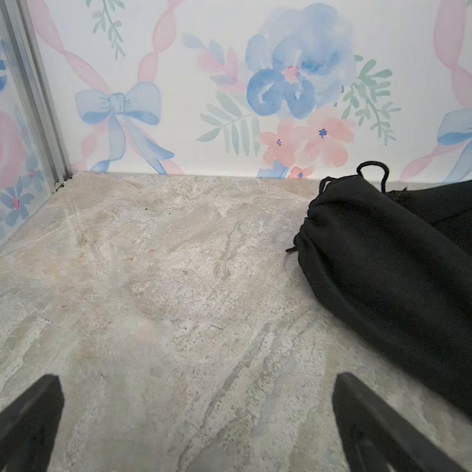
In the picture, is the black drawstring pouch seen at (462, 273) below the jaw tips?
no
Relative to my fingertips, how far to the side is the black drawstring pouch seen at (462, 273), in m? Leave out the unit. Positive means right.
+0.164
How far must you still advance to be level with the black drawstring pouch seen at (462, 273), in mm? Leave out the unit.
80
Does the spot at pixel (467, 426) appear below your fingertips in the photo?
yes
